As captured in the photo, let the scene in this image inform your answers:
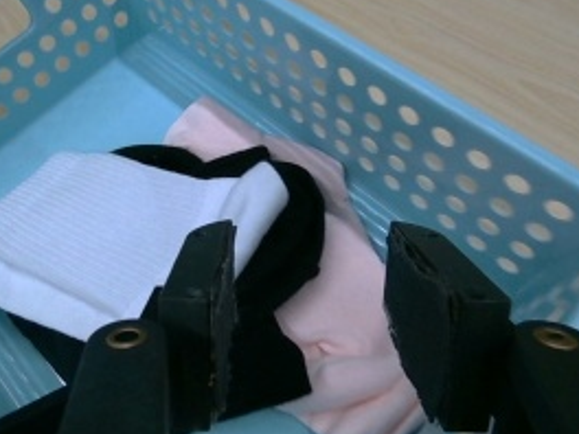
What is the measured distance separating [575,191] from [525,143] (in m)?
0.02

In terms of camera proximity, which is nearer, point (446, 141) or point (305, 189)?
point (446, 141)

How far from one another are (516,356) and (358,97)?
14.4 cm

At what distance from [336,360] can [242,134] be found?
0.12 m

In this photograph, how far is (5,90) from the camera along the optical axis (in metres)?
0.26

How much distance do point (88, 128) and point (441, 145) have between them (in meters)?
0.20

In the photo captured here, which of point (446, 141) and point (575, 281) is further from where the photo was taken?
point (446, 141)

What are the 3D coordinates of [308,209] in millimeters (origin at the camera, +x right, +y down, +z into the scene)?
(8, -3, 212)

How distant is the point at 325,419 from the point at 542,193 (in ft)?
0.37

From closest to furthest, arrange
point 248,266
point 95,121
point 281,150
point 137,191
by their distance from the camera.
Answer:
1. point 248,266
2. point 137,191
3. point 281,150
4. point 95,121

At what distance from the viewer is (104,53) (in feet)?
0.95

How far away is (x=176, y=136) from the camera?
0.853ft

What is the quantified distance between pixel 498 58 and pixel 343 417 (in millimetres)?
214

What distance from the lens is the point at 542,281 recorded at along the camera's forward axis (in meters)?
0.18

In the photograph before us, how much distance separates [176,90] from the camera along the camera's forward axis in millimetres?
283

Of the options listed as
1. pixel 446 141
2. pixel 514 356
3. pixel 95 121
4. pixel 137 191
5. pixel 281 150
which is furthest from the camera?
pixel 95 121

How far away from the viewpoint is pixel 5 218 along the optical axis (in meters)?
0.22

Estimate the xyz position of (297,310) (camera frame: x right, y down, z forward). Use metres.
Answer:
(0.003, 0.042, 0.212)

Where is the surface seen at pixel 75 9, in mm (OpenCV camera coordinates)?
(-119, -115, 262)

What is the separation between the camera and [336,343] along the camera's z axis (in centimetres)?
20.2

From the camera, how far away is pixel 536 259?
181 mm

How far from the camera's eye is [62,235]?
0.695ft

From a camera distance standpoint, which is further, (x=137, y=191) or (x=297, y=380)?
(x=137, y=191)
